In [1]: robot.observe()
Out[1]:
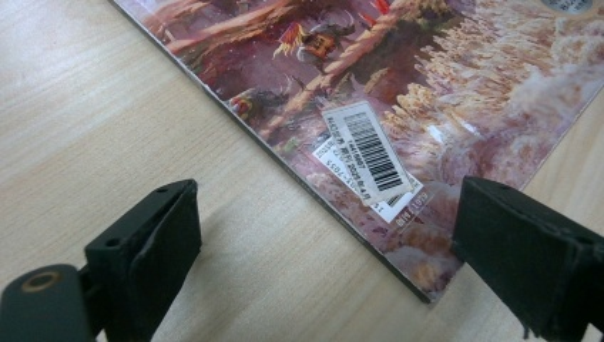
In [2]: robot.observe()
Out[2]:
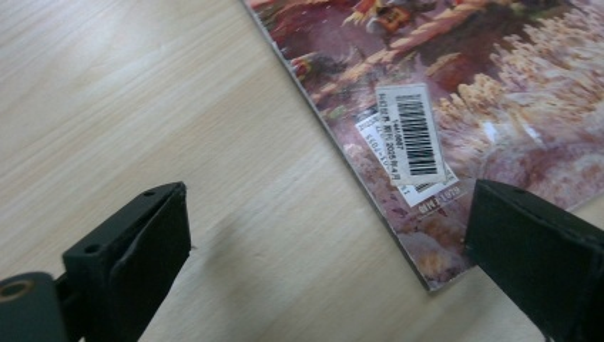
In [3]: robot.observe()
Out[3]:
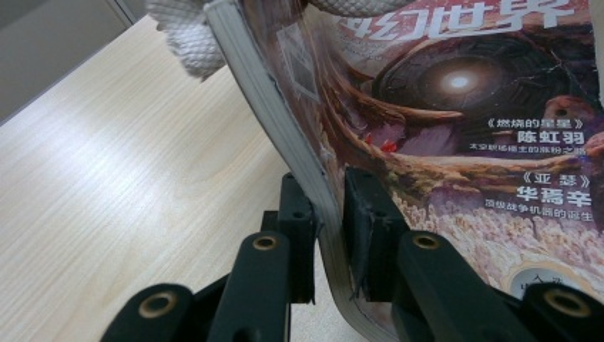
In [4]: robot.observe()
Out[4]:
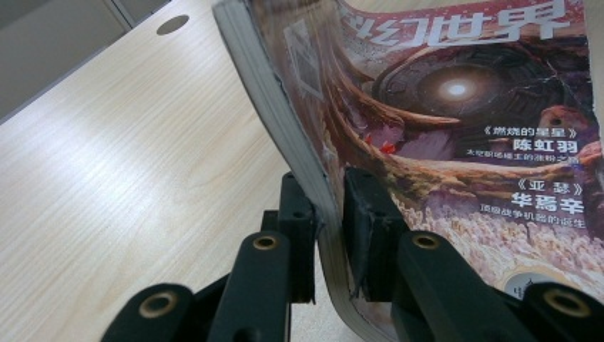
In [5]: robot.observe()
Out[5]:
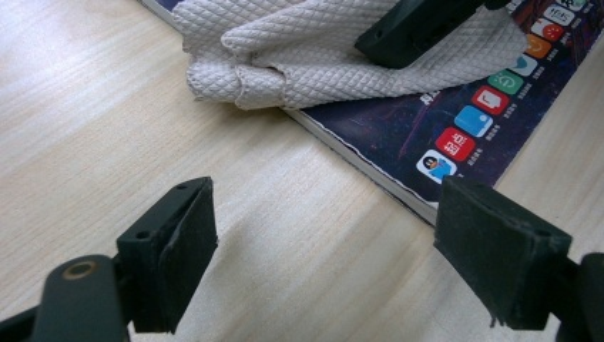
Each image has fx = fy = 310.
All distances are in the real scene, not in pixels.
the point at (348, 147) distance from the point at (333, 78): 28 millimetres.
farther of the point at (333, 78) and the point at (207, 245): The point at (333, 78).
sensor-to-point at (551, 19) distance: 155 millimetres.
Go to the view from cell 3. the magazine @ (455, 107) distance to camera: 181 millimetres.
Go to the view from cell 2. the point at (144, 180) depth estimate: 120 millimetres.
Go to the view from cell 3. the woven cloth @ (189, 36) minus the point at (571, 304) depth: 62 millimetres.
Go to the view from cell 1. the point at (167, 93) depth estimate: 129 millimetres.
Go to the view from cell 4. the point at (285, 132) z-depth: 76 millimetres.
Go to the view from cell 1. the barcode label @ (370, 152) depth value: 112 millimetres.
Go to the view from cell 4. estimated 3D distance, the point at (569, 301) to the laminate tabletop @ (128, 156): 288 millimetres.
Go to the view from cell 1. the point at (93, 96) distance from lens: 127 millimetres.
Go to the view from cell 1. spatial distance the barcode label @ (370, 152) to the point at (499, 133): 51 millimetres.
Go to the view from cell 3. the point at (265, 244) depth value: 71 millimetres.
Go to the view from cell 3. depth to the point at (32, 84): 1373 millimetres.
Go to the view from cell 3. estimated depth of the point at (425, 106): 188 millimetres.
